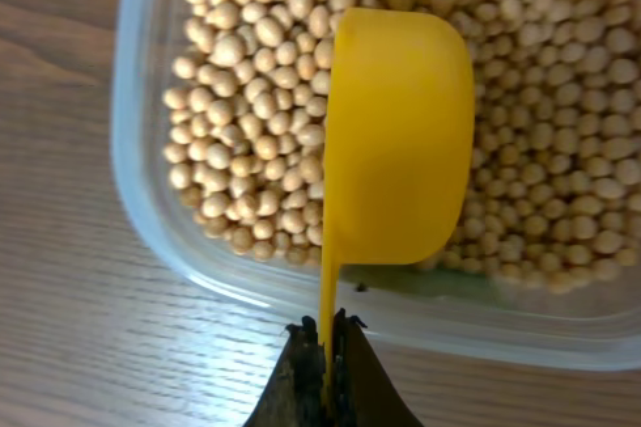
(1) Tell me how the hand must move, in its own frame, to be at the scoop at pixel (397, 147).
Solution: Right: 1.9 cm, up: 4.4 cm, forward: 2.0 cm
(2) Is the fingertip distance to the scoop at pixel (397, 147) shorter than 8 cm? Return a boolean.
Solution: True
